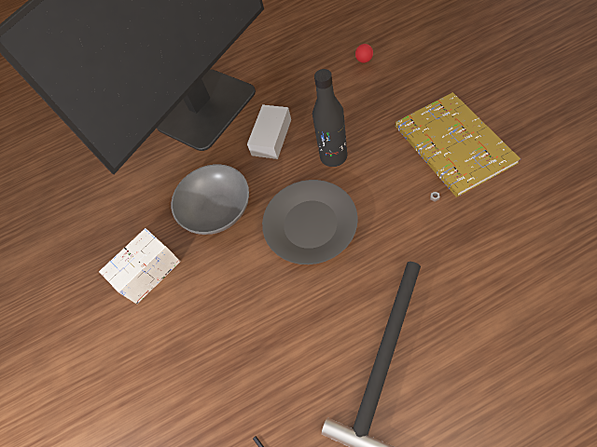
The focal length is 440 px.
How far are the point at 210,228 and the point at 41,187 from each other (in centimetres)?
45.8

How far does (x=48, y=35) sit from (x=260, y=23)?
64.2 cm

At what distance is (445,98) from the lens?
3.170ft

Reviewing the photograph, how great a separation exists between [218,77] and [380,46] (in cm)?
41.1

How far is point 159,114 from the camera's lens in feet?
3.12

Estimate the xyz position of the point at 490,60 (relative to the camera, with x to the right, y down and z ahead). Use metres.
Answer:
(0.443, -0.376, 1.016)

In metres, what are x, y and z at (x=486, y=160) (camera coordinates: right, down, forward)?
(0.375, -0.126, 0.878)

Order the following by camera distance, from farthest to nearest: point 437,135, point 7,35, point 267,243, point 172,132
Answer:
point 172,132 > point 437,135 > point 267,243 > point 7,35

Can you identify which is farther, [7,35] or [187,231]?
[187,231]

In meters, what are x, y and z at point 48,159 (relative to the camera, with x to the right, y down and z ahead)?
(-0.613, -0.157, 1.080)

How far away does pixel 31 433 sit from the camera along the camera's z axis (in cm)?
77.6

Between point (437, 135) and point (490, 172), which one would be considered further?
point (437, 135)

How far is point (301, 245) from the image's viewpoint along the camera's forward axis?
34.01 inches

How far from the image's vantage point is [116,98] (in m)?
0.84

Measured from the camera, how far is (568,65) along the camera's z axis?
97.6 cm

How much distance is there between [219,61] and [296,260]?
0.62 metres

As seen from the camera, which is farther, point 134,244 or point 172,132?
point 172,132

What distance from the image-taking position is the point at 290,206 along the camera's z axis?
0.91 meters

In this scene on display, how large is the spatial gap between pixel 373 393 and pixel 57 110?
70.6 cm

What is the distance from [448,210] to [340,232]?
0.21 metres

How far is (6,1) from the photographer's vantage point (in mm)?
1443

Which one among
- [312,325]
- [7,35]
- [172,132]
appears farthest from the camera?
[172,132]

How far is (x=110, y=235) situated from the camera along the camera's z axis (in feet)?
3.11
